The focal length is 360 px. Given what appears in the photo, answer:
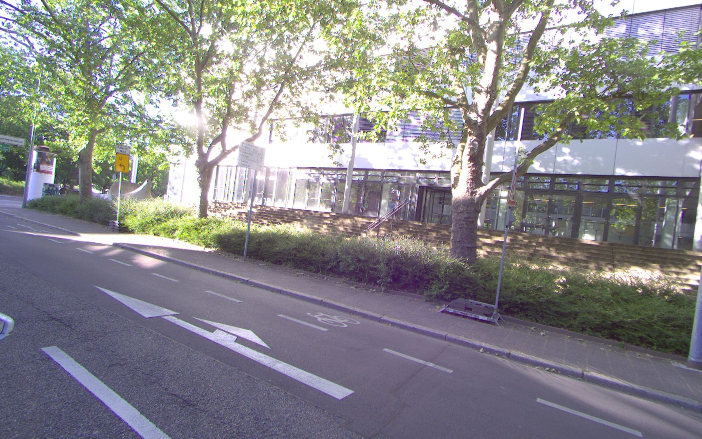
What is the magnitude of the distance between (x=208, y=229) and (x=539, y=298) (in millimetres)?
10997

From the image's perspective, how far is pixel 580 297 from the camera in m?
7.45

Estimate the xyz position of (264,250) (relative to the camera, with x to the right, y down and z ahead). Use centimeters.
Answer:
(-272, 64, 1120)

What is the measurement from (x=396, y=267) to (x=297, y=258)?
3.20 meters

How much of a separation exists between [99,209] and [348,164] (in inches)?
490

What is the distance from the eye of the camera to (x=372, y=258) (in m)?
9.55

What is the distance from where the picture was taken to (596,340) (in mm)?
6602

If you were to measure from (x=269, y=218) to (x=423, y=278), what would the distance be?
14.1m

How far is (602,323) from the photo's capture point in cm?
664

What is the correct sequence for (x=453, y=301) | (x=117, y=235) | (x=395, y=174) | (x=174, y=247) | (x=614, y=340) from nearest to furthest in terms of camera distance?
(x=614, y=340), (x=453, y=301), (x=174, y=247), (x=117, y=235), (x=395, y=174)

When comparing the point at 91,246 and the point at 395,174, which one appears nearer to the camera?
the point at 91,246

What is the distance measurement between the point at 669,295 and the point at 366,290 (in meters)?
6.23

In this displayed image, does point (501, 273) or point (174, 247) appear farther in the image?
point (174, 247)

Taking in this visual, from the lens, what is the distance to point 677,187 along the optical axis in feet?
53.3

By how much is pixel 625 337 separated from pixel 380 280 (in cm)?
501

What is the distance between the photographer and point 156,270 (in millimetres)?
8627

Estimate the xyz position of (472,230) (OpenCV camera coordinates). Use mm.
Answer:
(2874, 32, 8613)

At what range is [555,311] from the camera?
718 centimetres

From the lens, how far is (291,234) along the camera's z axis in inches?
507

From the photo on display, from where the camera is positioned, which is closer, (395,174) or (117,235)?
(117,235)

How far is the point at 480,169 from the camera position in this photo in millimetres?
8689

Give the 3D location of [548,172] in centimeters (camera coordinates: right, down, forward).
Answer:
(1012, -284, 1863)

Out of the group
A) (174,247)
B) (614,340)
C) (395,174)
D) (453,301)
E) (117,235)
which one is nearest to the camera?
(614,340)
